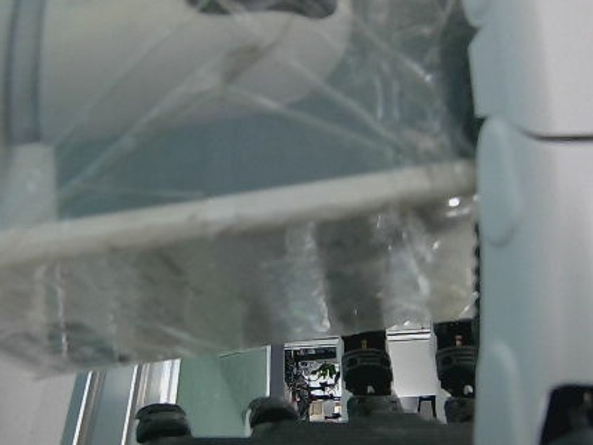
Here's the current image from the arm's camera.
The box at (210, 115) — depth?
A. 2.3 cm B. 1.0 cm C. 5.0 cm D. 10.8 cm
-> D. 10.8 cm
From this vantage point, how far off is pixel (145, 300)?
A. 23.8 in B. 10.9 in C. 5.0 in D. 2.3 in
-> C. 5.0 in
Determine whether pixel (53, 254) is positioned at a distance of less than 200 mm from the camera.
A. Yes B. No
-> A. Yes
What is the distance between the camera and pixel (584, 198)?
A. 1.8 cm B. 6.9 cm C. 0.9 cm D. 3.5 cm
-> B. 6.9 cm
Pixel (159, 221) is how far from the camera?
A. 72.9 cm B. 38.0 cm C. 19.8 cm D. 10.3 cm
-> D. 10.3 cm
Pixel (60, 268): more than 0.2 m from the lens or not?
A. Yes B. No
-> B. No
